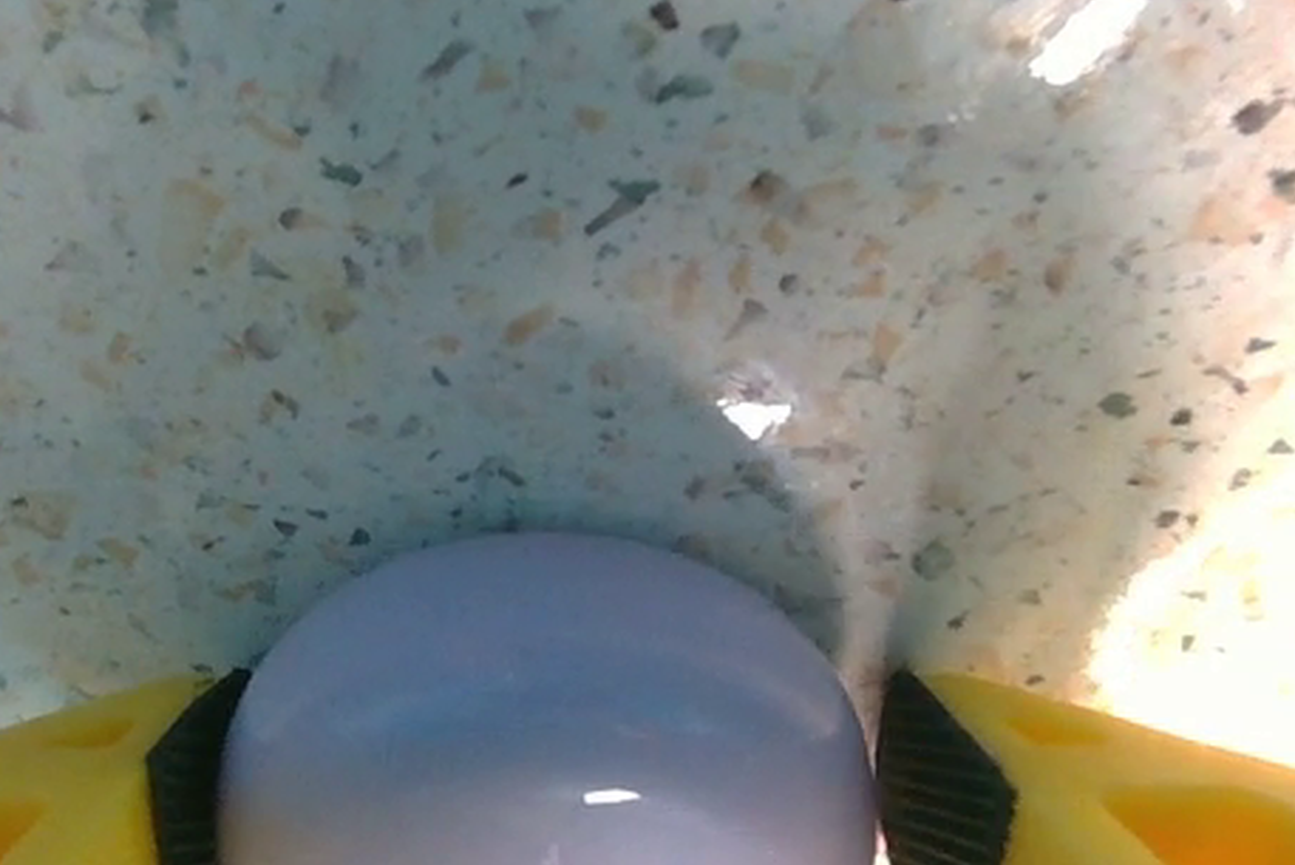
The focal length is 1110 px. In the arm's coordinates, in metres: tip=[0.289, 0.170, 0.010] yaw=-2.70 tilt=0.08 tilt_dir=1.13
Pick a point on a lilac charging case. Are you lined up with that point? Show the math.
Lilac charging case: at (548, 750)
Going straight down, the gripper lands at: (567, 733)
Error right in the image ≈ 0.000 m
Error up in the image ≈ 0.016 m
Image right, in the arm's axes = (cos(yaw), sin(yaw)) = (cos(-2.70), sin(-2.70)) = (-0.904, -0.427)
Image up, in the arm's axes = (-sin(yaw), cos(yaw)) = (0.427, -0.904)
Move = error right * image right + error up * image up = 0.000 * (-0.904, -0.427) + 0.016 * (0.427, -0.904) = (0.007, -0.014) m
Goal = tip + move = (0.289, 0.170) + (0.007, -0.014) = (0.296, 0.156) m
Length of the move = sqrt(0.007^2 + (-0.014)^2) = 0.016 m
Lined up (within 0.02 m)? 0.016 < 0.02, so yes
